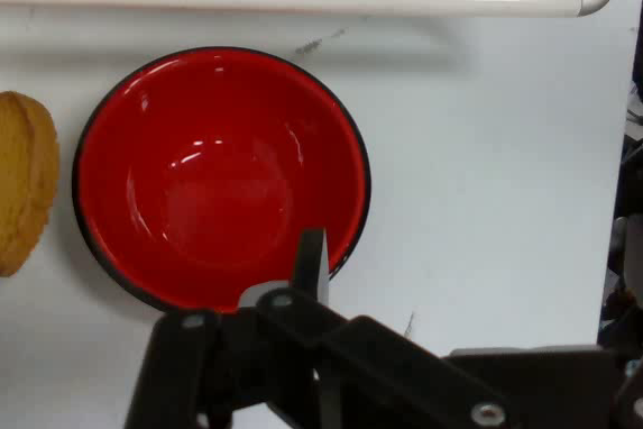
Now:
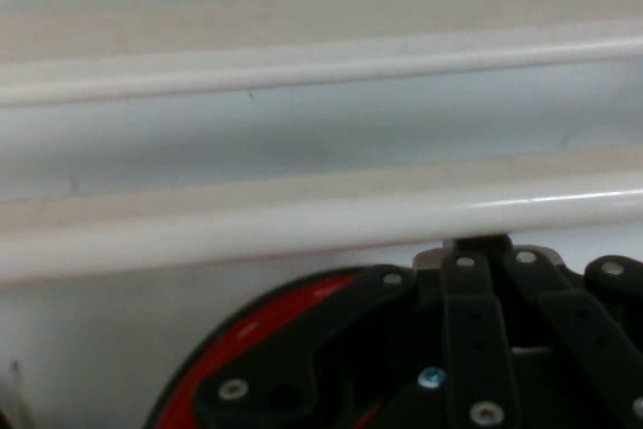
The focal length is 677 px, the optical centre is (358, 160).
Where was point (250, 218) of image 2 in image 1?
out of view
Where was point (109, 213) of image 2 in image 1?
out of view
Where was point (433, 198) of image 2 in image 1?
out of view
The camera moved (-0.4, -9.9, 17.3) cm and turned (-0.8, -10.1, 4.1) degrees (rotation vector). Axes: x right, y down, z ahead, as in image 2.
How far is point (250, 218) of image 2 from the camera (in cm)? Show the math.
In image 1: out of view, so can't triangulate
Estimated depth ≈ 16.2 cm
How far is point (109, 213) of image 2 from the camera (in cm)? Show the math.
In image 1: out of view, so can't triangulate
Estimated depth ≈ 16.4 cm
